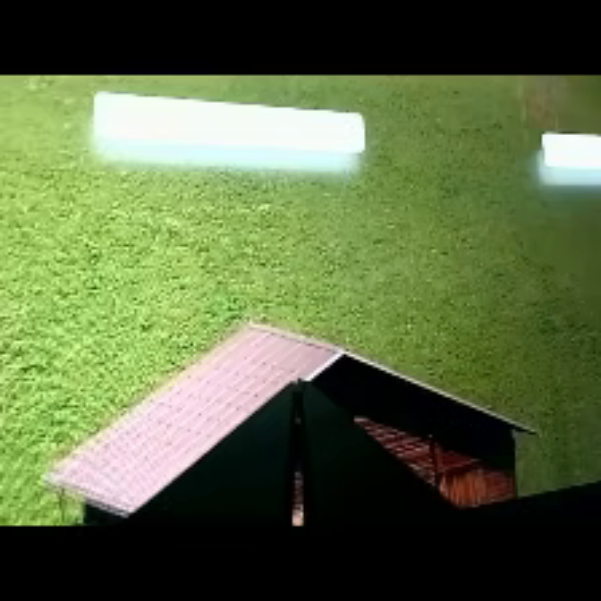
The surface at column 374, row 162 lies at a distance from the surface at column 594, row 159 of about 192 millimetres.
In camera coordinates, the surface at column 334, row 159 has a depth of 421 millimetres.
Between the surface at column 336, row 226 and the surface at column 594, row 159, the more distant from the lens is the surface at column 594, row 159.
The distance between the lens and the surface at column 165, row 119 is 389 millimetres.
The scene depth at the surface at column 444, row 143 is 451 millimetres.
Relative to the camera, the surface at column 374, row 162 sits at a depth of 430 millimetres.
The estimated depth of the surface at column 393, row 114 from the camera is 441 millimetres.
